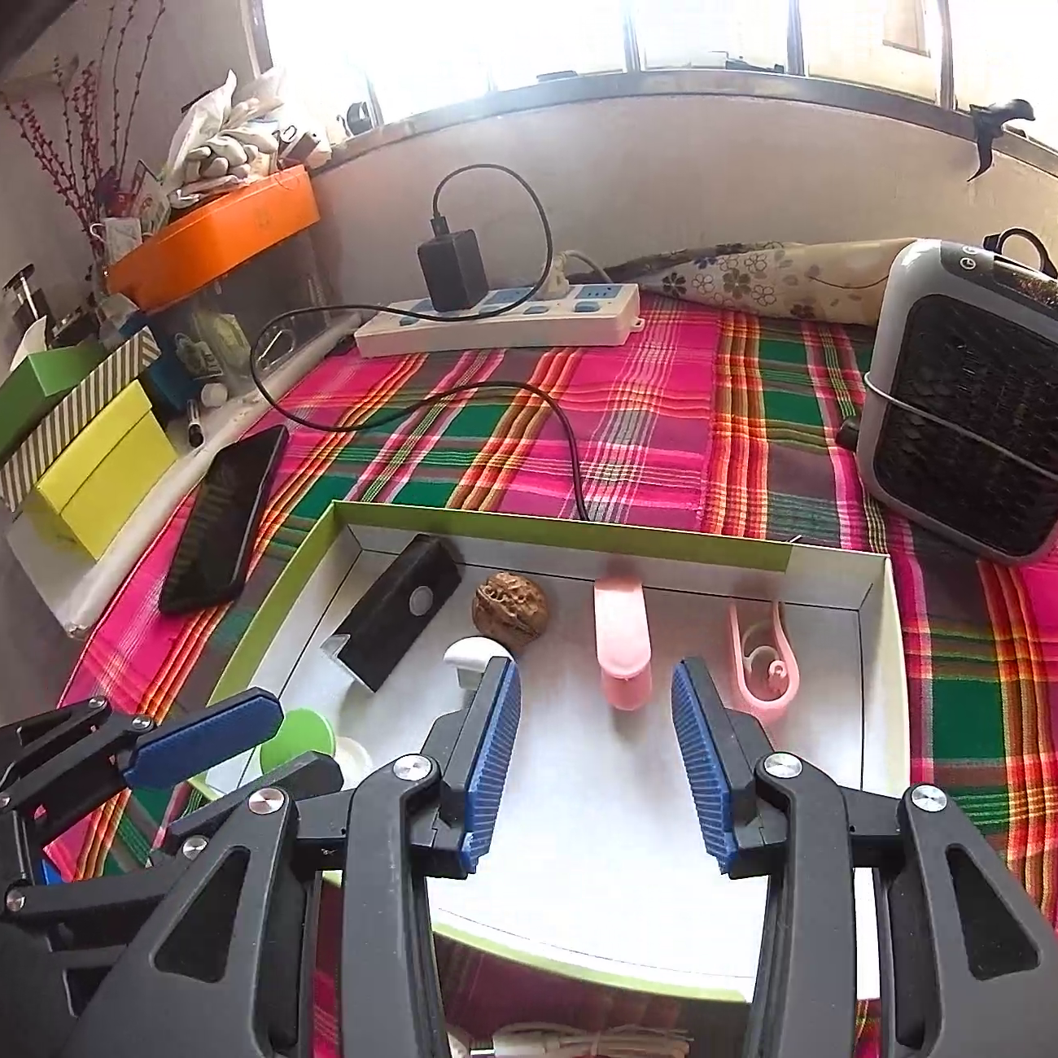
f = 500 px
To slide the black torch until it touches the grey fan heater, which way, right or left, must the black torch be pushed as seen in the image? Right.
Putting the walnut and the grey fan heater in a lunchbox without changing their sideways order in the image, on which side does the grey fan heater end up: left or right? Right.
Which side edge of the image does the black torch manage to be nearer to than the black phone, right or left? Right.
Suppose wrapping paper unrolled sideways across the frame reached the pink clip first and the green dome second. Which edge, left or right, did it start at? Right.
If the robot kept only the right half of the image, would the green dome still be visible? No.
To set a sponge in the opposite half of the image from the black phone, should the robot put it in the right or left half? Right.
